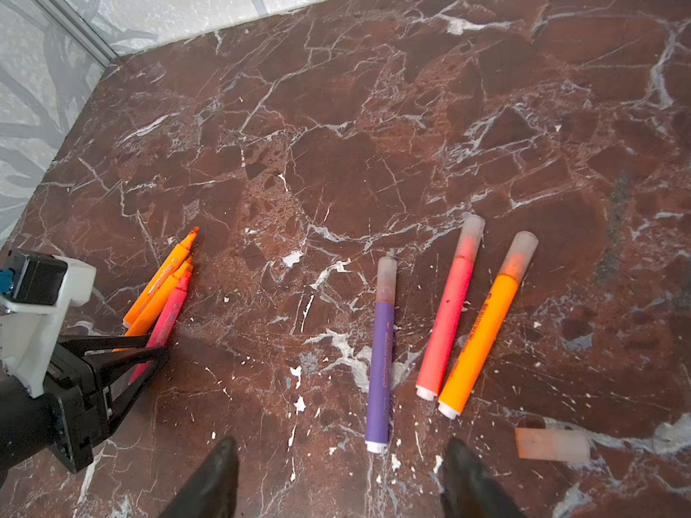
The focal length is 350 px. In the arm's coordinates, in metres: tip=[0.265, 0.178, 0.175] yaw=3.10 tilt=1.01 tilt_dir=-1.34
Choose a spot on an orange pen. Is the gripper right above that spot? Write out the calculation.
Orange pen: at (482, 339)
Spot straight below the gripper: (427, 450)
Error right in the image ≈ 0.046 m
Error up in the image ≈ 0.061 m
Image right, in the arm's axes = (cos(yaw), sin(yaw)) = (cos(3.10), sin(3.10)) = (-0.999, 0.042)
Image up, in the arm's axes = (-sin(yaw), cos(yaw)) = (-0.042, -0.999)
Move = error right × image right + error up × image up = 0.046 × (-0.999, 0.042) + 0.061 × (-0.042, -0.999) = (-0.049, -0.059) m
Goal = tip + move = (0.265, 0.178) + (-0.049, -0.059) = (0.216, 0.119) m
Length of the move = √((-0.049)² + (-0.059)²) = 0.077 m
Lined up (within 0.02 m)? 0.077 ≥ 0.02, so no
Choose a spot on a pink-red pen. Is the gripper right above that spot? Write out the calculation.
Pink-red pen: at (444, 324)
Spot straight below the gripper: (427, 450)
Error right in the image ≈ 0.023 m
Error up in the image ≈ 0.074 m
Image right, in the arm's axes = (cos(yaw), sin(yaw)) = (cos(3.10), sin(3.10)) = (-0.999, 0.042)
Image up, in the arm's axes = (-sin(yaw), cos(yaw)) = (-0.042, -0.999)
Move = error right × image right + error up × image up = 0.023 × (-0.999, 0.042) + 0.074 × (-0.042, -0.999) = (-0.026, -0.073) m
Goal = tip + move = (0.265, 0.178) + (-0.026, -0.073) = (0.239, 0.105) m
Length of the move = √((-0.026)² + (-0.073)²) = 0.077 m
Lined up (within 0.02 m)? 0.077 ≥ 0.02, so no
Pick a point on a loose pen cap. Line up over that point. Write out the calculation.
Loose pen cap: at (552, 445)
Spot straight below the gripper: (427, 450)
Error right in the image ≈ 0.072 m
Error up in the image ≈ 0.002 m
Image right, in the arm's axes = (cos(yaw), sin(yaw)) = (cos(3.10), sin(3.10)) = (-0.999, 0.042)
Image up, in the arm's axes = (-sin(yaw), cos(yaw)) = (-0.042, -0.999)
Move = error right × image right + error up × image up = 0.072 × (-0.999, 0.042) + 0.002 × (-0.042, -0.999) = (-0.072, 0.001) m
Goal = tip + move = (0.265, 0.178) + (-0.072, 0.001) = (0.193, 0.179) m
Length of the move = √((-0.072)² + 0.001²) = 0.072 m
Lined up before the move (within 0.02 m)? 0.072 ≥ 0.02, so no
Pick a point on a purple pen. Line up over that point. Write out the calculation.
Purple pen: at (381, 361)
Spot straight below the gripper: (427, 450)
Error right in the image ≈ -0.024 m
Error up in the image ≈ 0.054 m
Image right, in the arm's axes = (cos(yaw), sin(yaw)) = (cos(3.10), sin(3.10)) = (-0.999, 0.042)
Image up, in the arm's axes = (-sin(yaw), cos(yaw)) = (-0.042, -0.999)
Move = error right × image right + error up × image up = -0.024 × (-0.999, 0.042) + 0.054 × (-0.042, -0.999) = (0.022, -0.055) m
Goal = tip + move = (0.265, 0.178) + (0.022, -0.055) = (0.287, 0.123) m
Length of the move = √(0.022² + (-0.055)²) = 0.059 m
Lined up before the move (within 0.02 m)? 0.059 ≥ 0.02, so no
